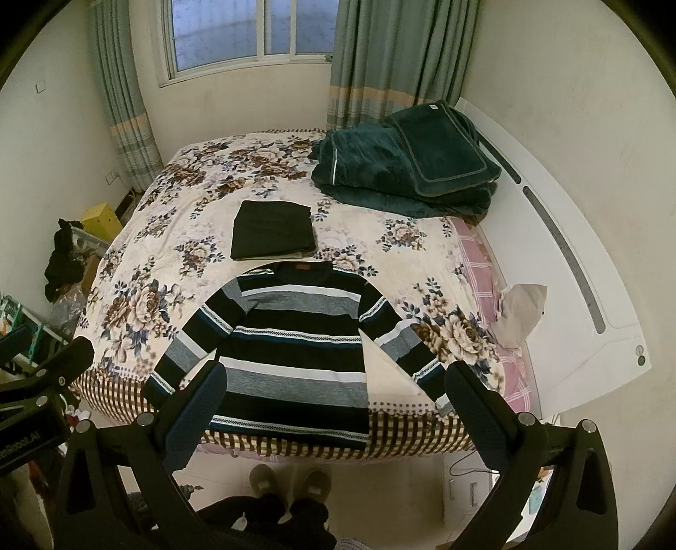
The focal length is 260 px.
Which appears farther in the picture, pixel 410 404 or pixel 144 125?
pixel 144 125

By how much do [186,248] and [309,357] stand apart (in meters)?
0.688

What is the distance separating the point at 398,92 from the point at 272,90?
85.3 centimetres

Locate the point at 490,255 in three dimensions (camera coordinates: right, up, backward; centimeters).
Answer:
(67.5, 14.1, -101.8)

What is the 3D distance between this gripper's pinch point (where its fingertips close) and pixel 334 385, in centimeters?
64.8

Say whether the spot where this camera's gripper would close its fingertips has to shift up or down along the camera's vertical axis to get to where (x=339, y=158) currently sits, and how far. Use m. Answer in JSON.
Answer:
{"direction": "up", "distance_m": 0.594}

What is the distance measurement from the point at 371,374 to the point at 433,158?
87.3 cm

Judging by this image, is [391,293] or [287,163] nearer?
[391,293]

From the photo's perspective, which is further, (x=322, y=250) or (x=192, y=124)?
(x=192, y=124)

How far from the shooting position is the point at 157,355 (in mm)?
721

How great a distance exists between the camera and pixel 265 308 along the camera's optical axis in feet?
2.789

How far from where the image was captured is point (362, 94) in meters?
1.377

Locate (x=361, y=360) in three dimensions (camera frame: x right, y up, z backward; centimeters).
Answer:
(6.8, -22.1, -76.4)

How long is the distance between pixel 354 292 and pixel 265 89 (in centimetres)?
157.4

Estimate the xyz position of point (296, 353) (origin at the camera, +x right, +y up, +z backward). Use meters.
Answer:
(-0.129, -0.200, -0.771)

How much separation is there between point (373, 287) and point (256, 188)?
2.451 ft

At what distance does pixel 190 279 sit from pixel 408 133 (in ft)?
3.646

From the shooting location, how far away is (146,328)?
76.7 centimetres

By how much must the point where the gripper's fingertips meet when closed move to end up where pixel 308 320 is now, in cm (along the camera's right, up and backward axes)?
(-9.8, -6.9, -70.3)

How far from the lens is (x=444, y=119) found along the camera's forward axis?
970mm

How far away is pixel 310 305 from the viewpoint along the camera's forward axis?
2.826ft

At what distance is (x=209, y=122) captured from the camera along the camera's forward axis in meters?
1.545

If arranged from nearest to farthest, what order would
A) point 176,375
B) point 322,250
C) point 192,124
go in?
point 176,375, point 322,250, point 192,124

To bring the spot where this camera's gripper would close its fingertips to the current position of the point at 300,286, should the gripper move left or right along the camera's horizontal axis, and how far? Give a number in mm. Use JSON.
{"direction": "left", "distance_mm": 131}

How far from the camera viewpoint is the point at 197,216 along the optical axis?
104.7cm

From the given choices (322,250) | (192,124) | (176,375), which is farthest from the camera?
(192,124)

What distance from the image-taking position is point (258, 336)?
0.790 meters
